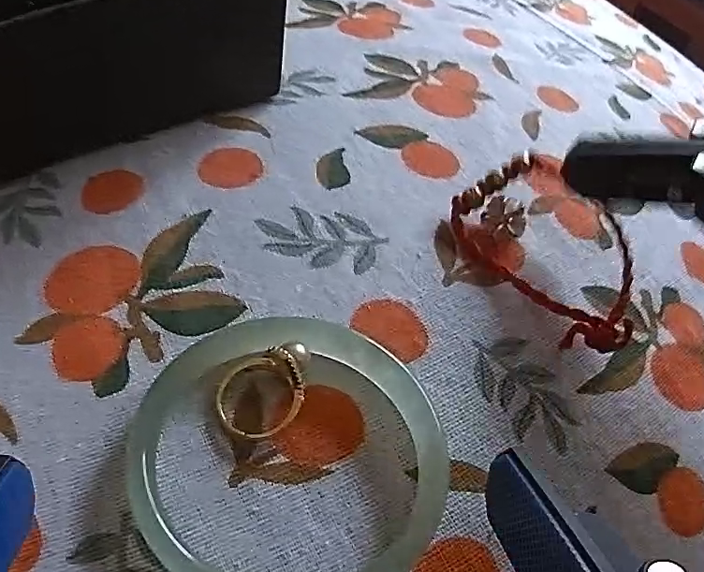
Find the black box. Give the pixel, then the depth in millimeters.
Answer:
(94, 33), 147 millimeters

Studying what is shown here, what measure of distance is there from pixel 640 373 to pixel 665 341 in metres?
0.019

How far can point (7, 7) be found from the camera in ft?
0.693

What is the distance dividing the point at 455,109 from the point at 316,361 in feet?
0.440

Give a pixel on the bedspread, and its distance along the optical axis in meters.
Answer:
(75, 315), 0.139 meters

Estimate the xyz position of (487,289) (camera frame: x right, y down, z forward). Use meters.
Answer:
(0.040, 0.001, 0.167)

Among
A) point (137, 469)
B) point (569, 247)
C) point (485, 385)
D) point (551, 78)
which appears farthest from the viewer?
point (551, 78)

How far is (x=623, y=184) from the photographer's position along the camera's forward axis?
158 millimetres

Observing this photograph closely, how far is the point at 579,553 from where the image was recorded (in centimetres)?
7.8

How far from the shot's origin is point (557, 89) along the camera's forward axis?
0.837 feet

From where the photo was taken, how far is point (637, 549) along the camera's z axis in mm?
123

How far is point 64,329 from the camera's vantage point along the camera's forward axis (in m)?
0.136

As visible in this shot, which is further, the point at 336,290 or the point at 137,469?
the point at 336,290

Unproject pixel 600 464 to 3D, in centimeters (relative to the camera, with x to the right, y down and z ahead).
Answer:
(6.7, 4.6, 13.7)

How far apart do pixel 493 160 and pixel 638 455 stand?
117mm

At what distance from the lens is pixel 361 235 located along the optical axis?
17.2 centimetres

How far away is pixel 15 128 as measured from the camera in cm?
15.3

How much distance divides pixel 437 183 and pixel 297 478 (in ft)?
0.369

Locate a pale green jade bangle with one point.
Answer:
(286, 465)

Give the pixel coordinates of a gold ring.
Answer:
(259, 388)

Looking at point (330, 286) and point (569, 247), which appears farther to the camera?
point (569, 247)
